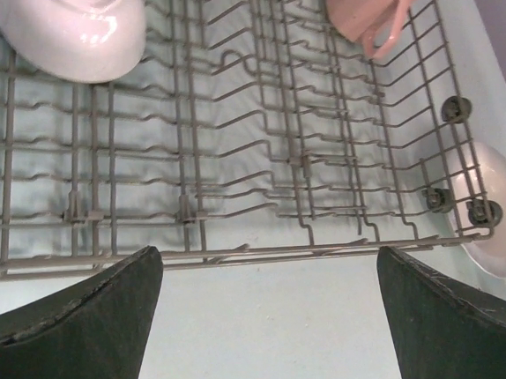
The pink cup would end up on which side, right or left, if the picture were turned through 360°?
Options: right | left
right
If the pink cup were pushed sideways toward the image's nearest edge, would it go right or left?
Options: right | left
right
Because of the white bowl at 76,34, which side of the frame is the safe lane, right or left?
Options: left | right
right
If a marble started at the white bowl at 76,34 and rolled straight toward the right edge of the photo, would it cross the photo's centre line?
Options: yes | no
yes
